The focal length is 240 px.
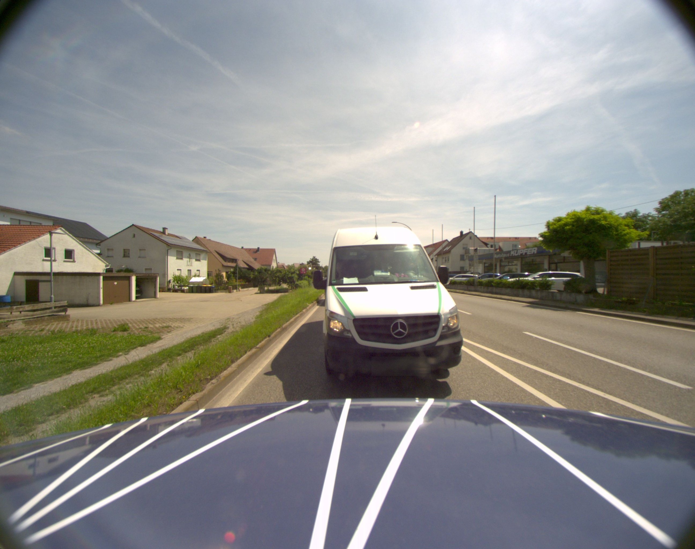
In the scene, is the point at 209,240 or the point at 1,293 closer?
the point at 1,293

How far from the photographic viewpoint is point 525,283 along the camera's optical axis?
46.2 ft

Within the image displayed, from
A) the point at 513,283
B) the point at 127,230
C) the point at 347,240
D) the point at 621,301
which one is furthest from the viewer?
the point at 127,230

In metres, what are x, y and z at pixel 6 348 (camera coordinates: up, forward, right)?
(-1.98, 6.79, -9.52)

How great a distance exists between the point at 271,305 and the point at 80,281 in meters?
14.7

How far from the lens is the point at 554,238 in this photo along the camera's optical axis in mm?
11090

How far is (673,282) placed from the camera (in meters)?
7.40

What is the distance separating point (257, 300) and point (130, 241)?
25064mm

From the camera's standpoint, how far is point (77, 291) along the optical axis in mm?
18333

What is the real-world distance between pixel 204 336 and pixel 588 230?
52.4 feet

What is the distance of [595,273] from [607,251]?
4.00 feet

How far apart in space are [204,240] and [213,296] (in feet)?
92.8

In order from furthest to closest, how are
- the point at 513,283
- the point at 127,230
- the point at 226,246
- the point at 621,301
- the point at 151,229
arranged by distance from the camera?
the point at 226,246 > the point at 151,229 > the point at 127,230 > the point at 513,283 > the point at 621,301

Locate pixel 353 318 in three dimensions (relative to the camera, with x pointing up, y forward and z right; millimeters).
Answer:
(-526, 3139, 62)

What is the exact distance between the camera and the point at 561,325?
7.31m

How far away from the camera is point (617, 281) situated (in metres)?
9.00

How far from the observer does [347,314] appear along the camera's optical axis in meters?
3.21

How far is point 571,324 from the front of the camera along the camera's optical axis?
7486 mm

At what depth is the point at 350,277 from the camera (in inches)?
204

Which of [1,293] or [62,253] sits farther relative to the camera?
[62,253]

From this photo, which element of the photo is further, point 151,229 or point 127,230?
point 151,229

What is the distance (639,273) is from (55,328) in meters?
22.7

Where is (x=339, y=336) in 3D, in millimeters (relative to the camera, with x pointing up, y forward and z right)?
(-744, 3085, -119)
